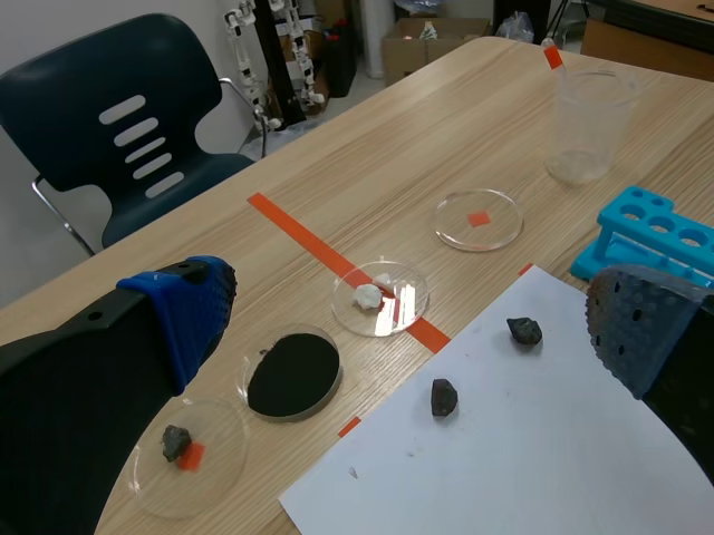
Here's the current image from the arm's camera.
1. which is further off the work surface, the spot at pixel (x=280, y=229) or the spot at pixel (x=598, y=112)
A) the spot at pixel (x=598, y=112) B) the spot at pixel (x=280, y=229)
A) the spot at pixel (x=598, y=112)
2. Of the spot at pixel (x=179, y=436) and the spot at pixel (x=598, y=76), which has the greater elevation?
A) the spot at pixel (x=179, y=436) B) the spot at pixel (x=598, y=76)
B) the spot at pixel (x=598, y=76)
